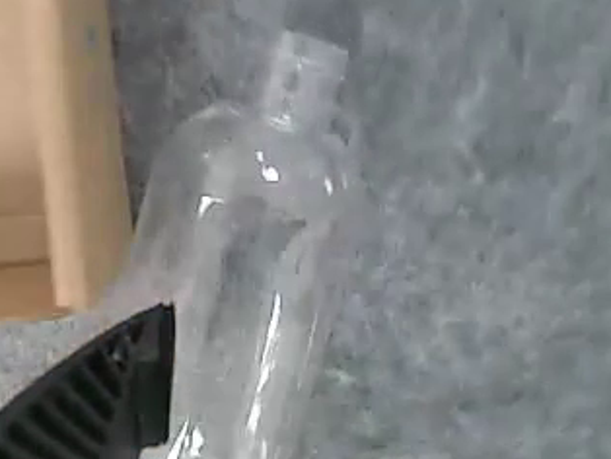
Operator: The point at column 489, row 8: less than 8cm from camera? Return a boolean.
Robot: false
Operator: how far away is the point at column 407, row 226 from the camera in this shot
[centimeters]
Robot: Maybe 20.2cm.
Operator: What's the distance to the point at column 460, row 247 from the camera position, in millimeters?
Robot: 203mm, roughly.
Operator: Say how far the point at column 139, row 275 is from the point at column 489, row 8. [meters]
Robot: Straight line: 0.100m.
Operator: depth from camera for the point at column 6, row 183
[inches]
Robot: Looks like 7.9in.
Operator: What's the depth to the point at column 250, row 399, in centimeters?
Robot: It's about 20.6cm away.
